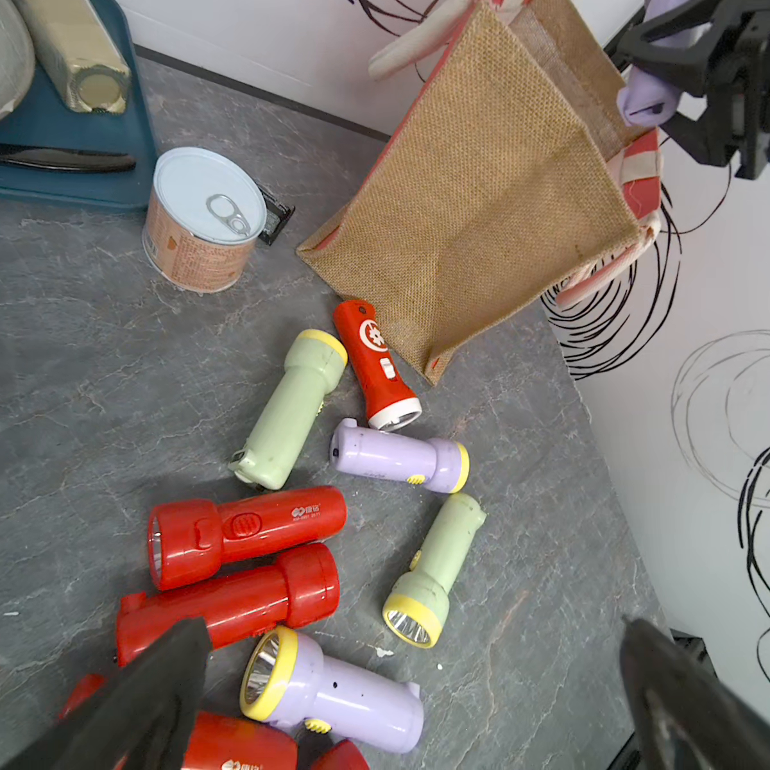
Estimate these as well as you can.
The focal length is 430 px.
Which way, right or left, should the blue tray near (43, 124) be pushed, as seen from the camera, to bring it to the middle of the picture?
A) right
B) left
A
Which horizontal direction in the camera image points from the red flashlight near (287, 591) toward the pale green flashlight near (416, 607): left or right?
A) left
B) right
B
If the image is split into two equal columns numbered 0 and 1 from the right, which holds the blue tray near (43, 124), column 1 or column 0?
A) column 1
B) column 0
A
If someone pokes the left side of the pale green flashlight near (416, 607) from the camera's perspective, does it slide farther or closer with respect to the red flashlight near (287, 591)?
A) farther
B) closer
A
